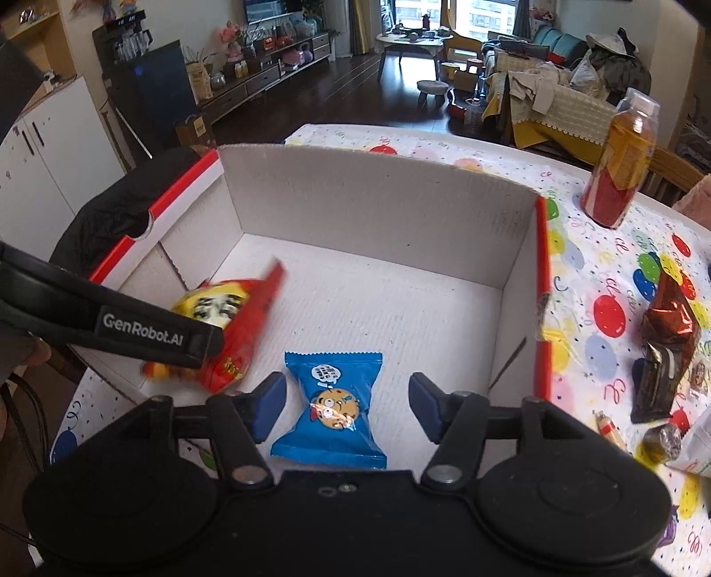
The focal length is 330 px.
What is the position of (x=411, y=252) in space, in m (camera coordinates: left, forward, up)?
(-0.054, 0.284, 0.043)

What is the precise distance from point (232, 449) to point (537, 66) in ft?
7.935

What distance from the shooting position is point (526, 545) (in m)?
0.035

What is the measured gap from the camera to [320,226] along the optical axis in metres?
0.299

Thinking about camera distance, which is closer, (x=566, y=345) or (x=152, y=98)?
(x=566, y=345)

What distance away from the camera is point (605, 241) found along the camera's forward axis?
310 mm

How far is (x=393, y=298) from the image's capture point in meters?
0.279

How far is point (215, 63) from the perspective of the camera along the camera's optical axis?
2100mm

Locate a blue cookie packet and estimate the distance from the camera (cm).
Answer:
[333,400], 19.1 cm

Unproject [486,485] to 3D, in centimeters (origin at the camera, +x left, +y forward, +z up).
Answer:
(-2.5, 5.0, -3.4)

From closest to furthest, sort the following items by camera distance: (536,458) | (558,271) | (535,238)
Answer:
(536,458) < (535,238) < (558,271)

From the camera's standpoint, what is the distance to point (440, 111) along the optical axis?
227.6 centimetres

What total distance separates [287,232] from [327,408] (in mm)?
192

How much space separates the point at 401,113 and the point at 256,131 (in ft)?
3.649

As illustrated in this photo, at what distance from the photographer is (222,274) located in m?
0.310

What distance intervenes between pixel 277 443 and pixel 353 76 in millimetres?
3747

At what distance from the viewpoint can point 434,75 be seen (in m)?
2.760

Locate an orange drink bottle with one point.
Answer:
(622,169)

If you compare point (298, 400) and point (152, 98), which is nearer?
point (298, 400)
